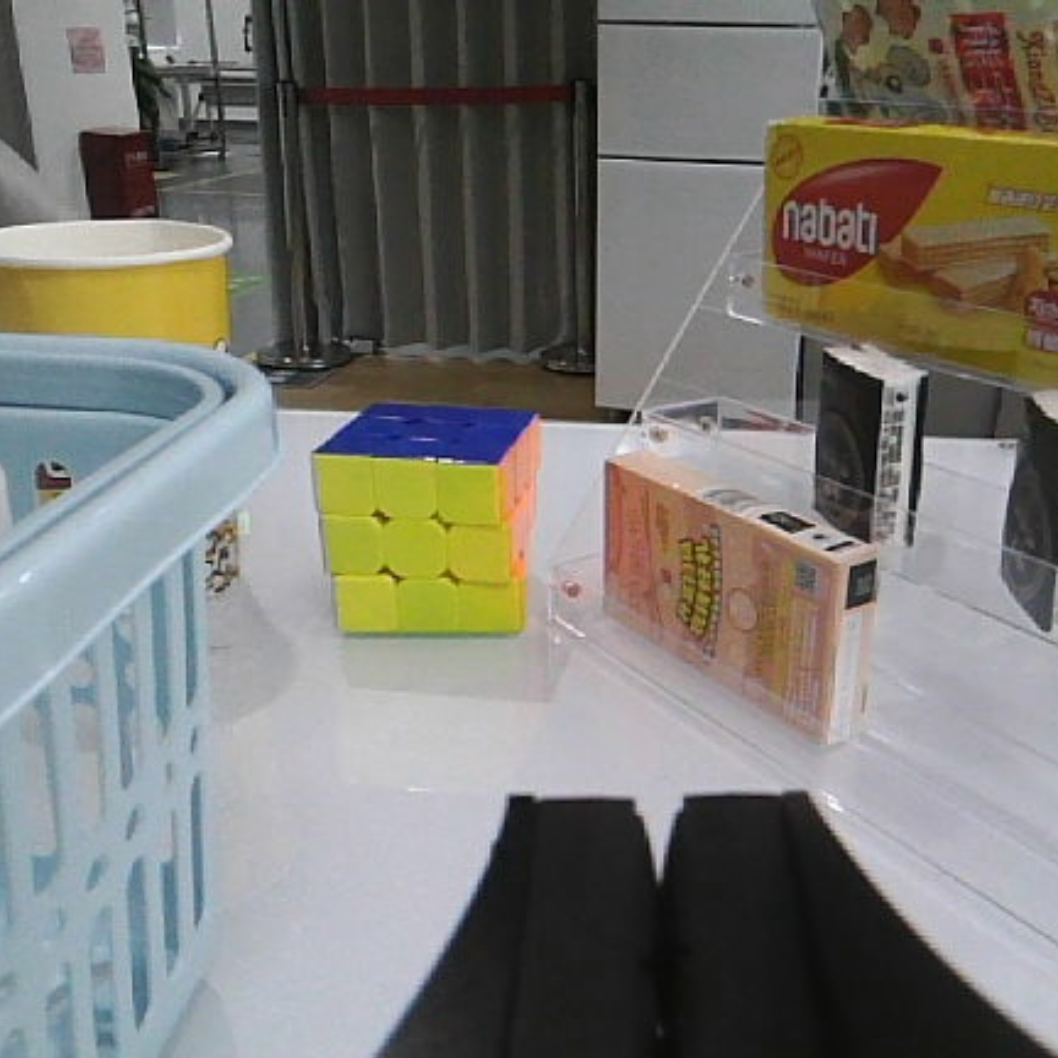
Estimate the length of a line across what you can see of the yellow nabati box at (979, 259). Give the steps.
Real size ~ 9.1 cm
Opposite edges: (972, 367), (988, 132)
Size in pixels = sqrt((988 - 972)**2 + (367 - 132)**2) = 236 px
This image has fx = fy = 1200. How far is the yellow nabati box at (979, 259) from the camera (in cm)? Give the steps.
Distance = focal length * real size / size in pixels = 1200 * 9.1 / 236 = 46.3 cm
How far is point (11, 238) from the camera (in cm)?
57.9
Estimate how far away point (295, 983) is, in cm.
37.1
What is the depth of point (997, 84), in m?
0.503
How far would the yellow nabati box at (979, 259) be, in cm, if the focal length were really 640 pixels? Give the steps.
Distance = focal length * real size / size in pixels = 640 * 9.1 / 236 = 24.7 cm
